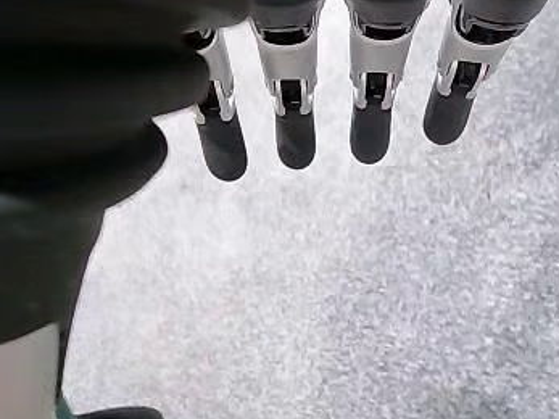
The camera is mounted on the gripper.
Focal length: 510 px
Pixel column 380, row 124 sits nineteen centimetres from the camera.
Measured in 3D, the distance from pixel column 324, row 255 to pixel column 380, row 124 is forty-nine centimetres.
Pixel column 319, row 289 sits sixty-five centimetres from the camera.
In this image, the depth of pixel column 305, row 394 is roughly fifty-nine centimetres.
